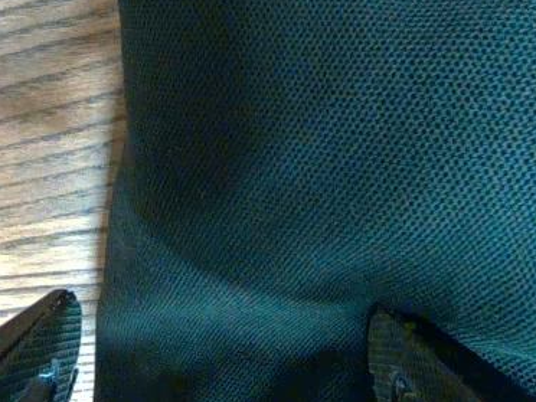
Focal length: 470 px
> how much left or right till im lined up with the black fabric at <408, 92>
Maybe 28 mm to the right.
